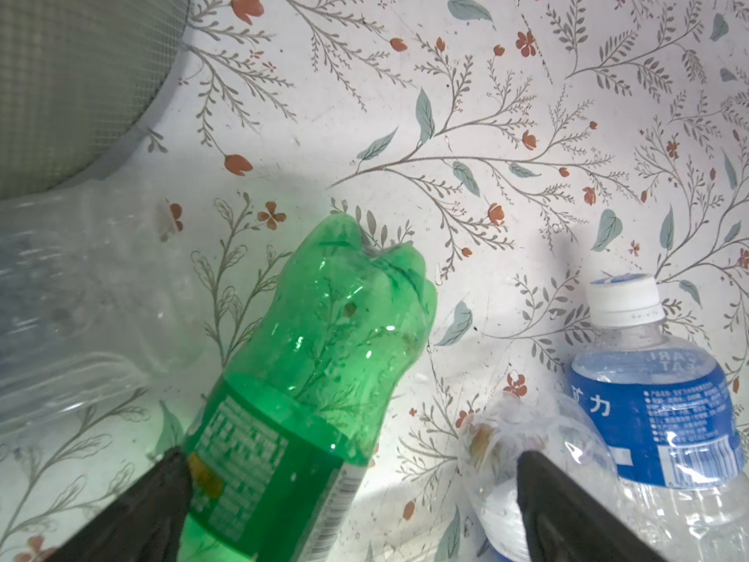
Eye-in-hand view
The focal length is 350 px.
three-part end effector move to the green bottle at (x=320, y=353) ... left: 1.4 centimeters, up: 1.8 centimeters, forward: 2.4 centimeters
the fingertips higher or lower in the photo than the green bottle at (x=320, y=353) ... lower
